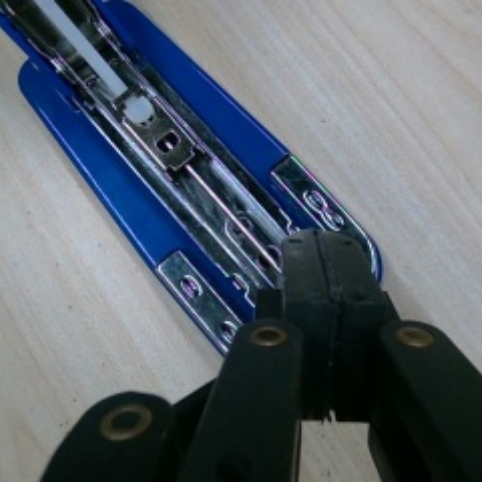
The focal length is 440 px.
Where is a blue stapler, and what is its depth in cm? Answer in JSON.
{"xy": [205, 191], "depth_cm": 13.0}
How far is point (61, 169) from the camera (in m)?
0.147
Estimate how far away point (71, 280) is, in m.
0.140
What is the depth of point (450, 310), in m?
0.139
